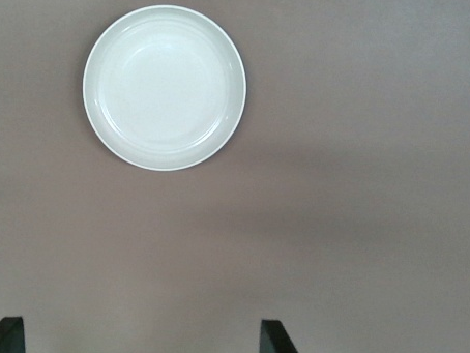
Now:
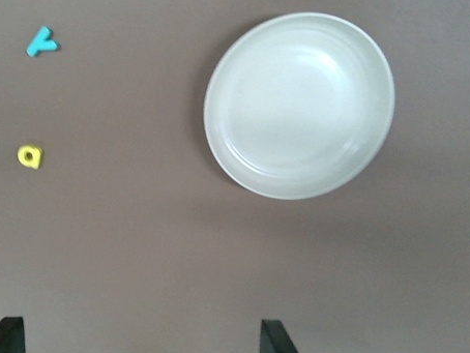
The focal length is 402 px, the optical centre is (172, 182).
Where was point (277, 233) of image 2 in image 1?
[171, 205]
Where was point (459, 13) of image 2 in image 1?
[293, 0]
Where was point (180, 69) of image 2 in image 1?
[62, 62]
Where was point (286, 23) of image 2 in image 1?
[144, 15]
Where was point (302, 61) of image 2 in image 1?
[166, 48]
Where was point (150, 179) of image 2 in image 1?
[49, 163]
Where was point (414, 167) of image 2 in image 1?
[280, 136]
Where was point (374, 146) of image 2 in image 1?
[237, 118]
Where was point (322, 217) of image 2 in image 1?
[208, 188]
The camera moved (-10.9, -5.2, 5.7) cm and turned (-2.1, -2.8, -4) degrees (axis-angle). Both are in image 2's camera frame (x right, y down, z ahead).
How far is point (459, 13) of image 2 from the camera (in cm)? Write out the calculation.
Match in image 1: (293, 0)
Lens distortion: small
Without the rotation = (293, 0) rotated by (2.1, 2.8, 4) degrees = (331, -11)
Shift in x = 331 - 459 = -128 px
Pixels from centre = 331 - 172 = 159 px
Depth = (focal length × move right - pixels from centre × move ahead) / shift = (402 × (-10.9) - 159 × 5.7) / (-128) = (-4381.8 - 906.3) / (-128) = -5288.1 / (-128) = 41.3 cm
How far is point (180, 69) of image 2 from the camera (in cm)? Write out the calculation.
Match in image 1: (62, 62)
Lens distortion: small
Without the rotation = (62, 62) rotated by (2.1, 2.8, 4) degrees = (91, 41)
Shift in x = 91 - 180 = -89 px
Pixels from centre = 91 - 172 = -81 px
Depth = (focal length × move right - pixels from centre × move ahead) / shift = (402 × (-10.9) - (-81) × 5.7) / (-89) = (-4381.8 - (-461.7)) / (-89) = -3920.1 / (-89) = 44.0 cm
